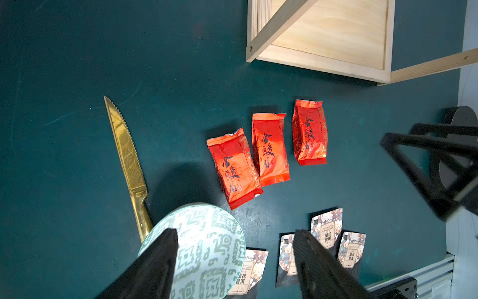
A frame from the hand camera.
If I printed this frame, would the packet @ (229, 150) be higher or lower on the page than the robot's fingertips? Higher.
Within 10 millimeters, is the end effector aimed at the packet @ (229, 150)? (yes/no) No.
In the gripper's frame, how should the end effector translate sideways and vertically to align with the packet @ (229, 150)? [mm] Left by 9 millimeters / down by 21 millimeters.
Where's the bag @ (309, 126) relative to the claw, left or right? Right.
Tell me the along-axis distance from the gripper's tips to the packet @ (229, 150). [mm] ~137 millimeters.
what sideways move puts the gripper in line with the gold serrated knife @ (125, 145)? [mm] Left by 134 millimeters.
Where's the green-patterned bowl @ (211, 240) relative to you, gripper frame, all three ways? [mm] Left by 34 millimeters / down by 128 millimeters / forward by 89 millimeters.
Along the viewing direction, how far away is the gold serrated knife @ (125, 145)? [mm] ~203 millimeters.
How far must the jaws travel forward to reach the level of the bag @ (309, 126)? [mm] ~189 millimeters.
